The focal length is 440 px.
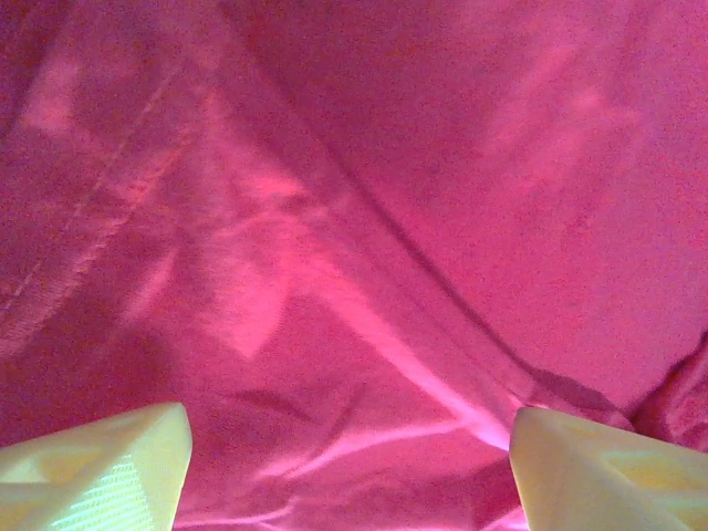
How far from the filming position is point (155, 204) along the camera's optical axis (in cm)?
8.5

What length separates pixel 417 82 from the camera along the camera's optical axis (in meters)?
0.105

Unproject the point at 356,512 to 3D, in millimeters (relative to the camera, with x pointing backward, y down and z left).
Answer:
(-163, 92, -4)

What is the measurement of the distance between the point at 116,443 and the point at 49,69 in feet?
0.205

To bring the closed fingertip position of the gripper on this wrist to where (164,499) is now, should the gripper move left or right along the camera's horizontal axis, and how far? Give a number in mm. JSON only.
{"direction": "left", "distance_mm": 36}

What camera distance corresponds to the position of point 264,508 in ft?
0.440

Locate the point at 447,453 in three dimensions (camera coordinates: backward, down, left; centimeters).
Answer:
(-18.2, 7.7, -4.2)

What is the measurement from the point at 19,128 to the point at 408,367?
0.121 metres

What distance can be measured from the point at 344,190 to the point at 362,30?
3.5cm

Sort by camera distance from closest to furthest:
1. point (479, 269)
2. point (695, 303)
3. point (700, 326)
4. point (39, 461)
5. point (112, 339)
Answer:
point (39, 461) → point (112, 339) → point (479, 269) → point (695, 303) → point (700, 326)

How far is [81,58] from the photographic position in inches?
2.78

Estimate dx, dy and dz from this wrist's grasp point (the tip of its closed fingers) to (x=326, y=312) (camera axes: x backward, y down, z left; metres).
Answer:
(-0.024, -0.023, 0.006)

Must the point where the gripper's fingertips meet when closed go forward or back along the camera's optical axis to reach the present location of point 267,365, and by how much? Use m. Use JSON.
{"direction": "forward", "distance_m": 0.022}

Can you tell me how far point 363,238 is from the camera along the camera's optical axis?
0.116 meters

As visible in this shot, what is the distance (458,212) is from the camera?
0.131 m

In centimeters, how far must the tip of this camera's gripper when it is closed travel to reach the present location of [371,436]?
5.8

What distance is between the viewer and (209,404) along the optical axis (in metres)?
0.109

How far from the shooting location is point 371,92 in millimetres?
100

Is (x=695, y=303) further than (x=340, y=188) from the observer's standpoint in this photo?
Yes

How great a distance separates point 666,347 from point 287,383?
28.1cm

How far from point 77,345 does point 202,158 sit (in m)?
0.046

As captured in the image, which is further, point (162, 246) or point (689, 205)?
point (689, 205)

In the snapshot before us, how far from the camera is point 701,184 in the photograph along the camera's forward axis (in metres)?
0.210

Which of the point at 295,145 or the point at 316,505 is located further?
the point at 316,505

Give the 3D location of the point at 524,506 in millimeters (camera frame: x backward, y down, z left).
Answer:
(-89, 49, -37)

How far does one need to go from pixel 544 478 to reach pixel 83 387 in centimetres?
9.5

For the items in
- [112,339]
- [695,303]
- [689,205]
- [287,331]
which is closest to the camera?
[112,339]
